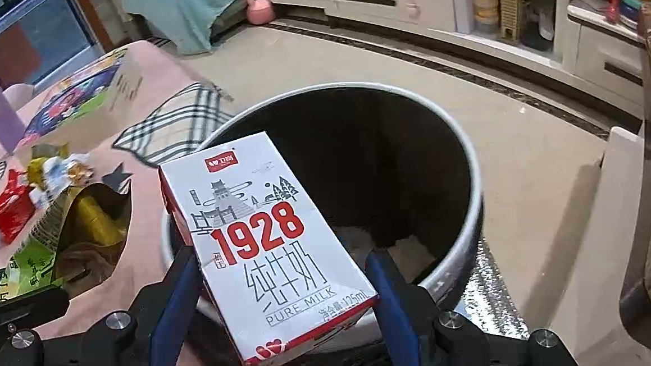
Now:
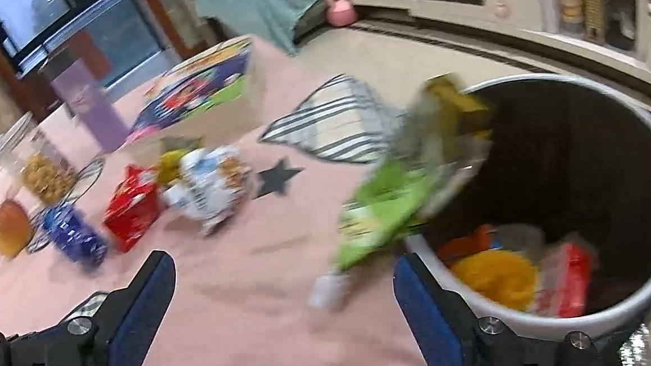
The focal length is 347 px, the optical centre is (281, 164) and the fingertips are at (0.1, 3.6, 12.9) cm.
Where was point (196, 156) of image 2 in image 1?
[52, 162]
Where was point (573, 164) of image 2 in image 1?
[400, 168]
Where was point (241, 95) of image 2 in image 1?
[102, 105]
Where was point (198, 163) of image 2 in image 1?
[52, 169]
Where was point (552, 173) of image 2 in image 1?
[380, 178]
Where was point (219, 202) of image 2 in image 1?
[64, 203]
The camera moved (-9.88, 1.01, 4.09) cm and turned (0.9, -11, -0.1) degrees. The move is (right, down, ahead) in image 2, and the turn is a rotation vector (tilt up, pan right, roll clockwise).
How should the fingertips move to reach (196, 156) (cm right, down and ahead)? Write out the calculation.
Match in image 1: (52, 162)
Lens distortion: too large to triangulate
Estimated depth ≈ 29.6 cm
Right of the camera ≈ -7.4 cm
Down from the camera ≈ -0.7 cm
Offset = (right, down, depth) − fingertips = (-7.4, -0.7, 29.6) − (0.1, 3.6, 12.9) = (-7.5, -4.3, 16.7) cm
Between the fingers? no
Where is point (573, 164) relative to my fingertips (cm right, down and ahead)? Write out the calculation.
Match in image 1: (400, 168)
Lens distortion: too large to triangulate
Estimated depth ≈ 21.3 cm
Right of the camera ≈ 24.3 cm
Down from the camera ≈ 0.0 cm
Offset = (right, down, depth) − fingertips = (24.3, 0.0, 21.3) − (0.1, 3.6, 12.9) = (24.2, -3.6, 8.4) cm
Between the fingers? no
